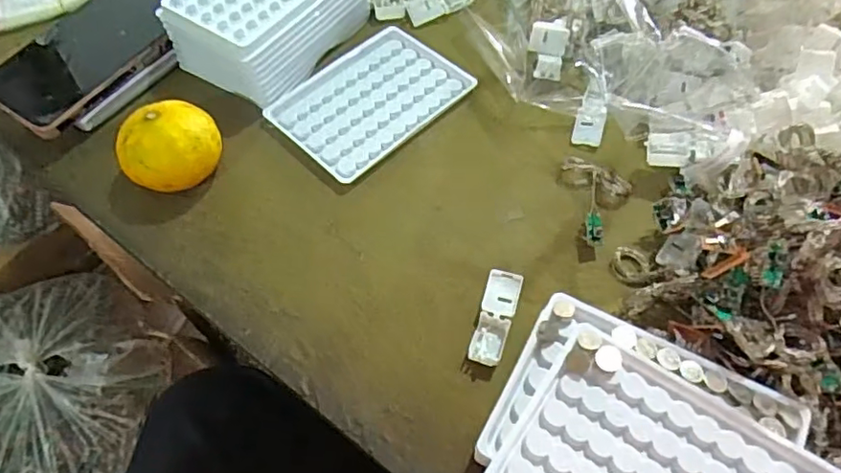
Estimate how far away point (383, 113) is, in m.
0.430
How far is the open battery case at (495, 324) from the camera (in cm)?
33.5
